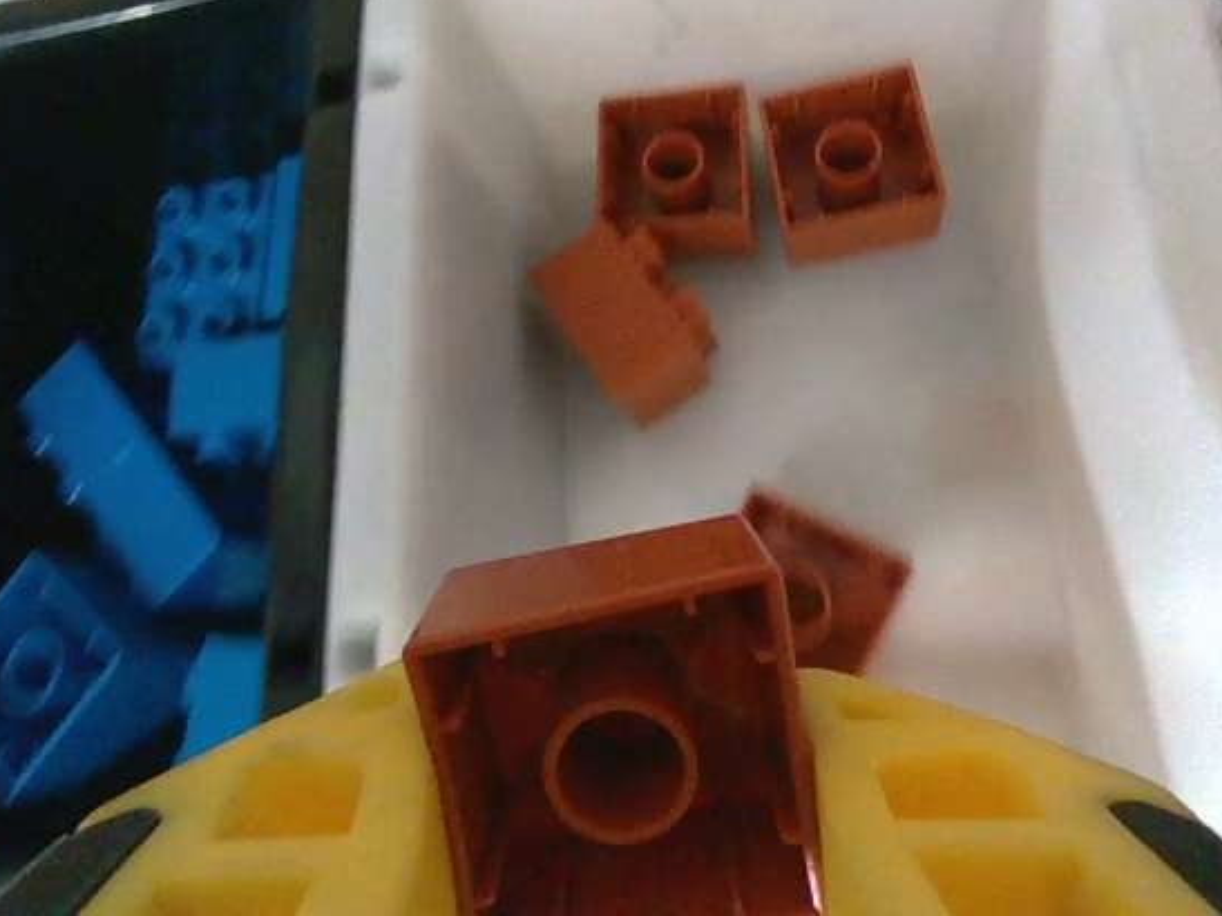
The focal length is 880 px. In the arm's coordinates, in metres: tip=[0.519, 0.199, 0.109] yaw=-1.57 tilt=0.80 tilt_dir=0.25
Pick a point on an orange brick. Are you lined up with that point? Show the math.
Orange brick: at (617, 673)
Spot straight below the gripper: (634, 711)
Offset right in the picture ≈ 0.003 m
Offset up in the picture ≈ 0.003 m
Picture right, in the arm's axes = (cos(yaw), sin(yaw)) = (cos(-1.57), sin(-1.57)) = (0.001, -1.000)
Picture up, in the arm's axes = (-sin(yaw), cos(yaw)) = (1.000, 0.001)
Move = offset right * picture right + offset up * picture up = 0.003 * (0.001, -1.000) + 0.003 * (1.000, 0.001) = (0.003, -0.003) m
Goal = tip + move = (0.519, 0.199) + (0.003, -0.003) = (0.522, 0.196) m
Distance to move = sqrt(0.003^2 + (-0.003)^2) = 0.004 m
Lined up (within 0.02 m)? 0.004 < 0.02, so yes
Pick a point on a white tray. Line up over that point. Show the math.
White tray: at (1176, 425)
Spot straight below the gripper: (634, 711)
Offset right in the picture ≈ 0.066 m
Offset up in the picture ≈ 0.032 m
Picture right, in the arm's axes = (cos(yaw), sin(yaw)) = (cos(-1.57), sin(-1.57)) = (0.001, -1.000)
Picture up, in the arm's axes = (-sin(yaw), cos(yaw)) = (1.000, 0.001)
Move = offset right * picture right + offset up * picture up = 0.066 * (0.001, -1.000) + 0.032 * (1.000, 0.001) = (0.032, -0.066) m
Goal = tip + move = (0.519, 0.199) + (0.032, -0.066) = (0.551, 0.133) m
Distance to move = sqrt(0.032^2 + (-0.066)^2) = 0.073 m
Lined up already (within 0.02 m)? 0.073 >= 0.02, so no
